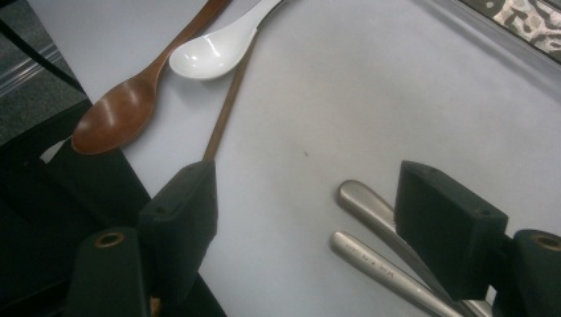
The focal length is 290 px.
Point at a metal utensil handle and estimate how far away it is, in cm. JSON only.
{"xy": [349, 247], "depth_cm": 16.4}
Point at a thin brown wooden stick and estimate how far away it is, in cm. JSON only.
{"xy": [213, 145], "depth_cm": 19.1}
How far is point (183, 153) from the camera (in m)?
0.193
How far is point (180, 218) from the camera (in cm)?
6.9
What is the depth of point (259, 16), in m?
0.220
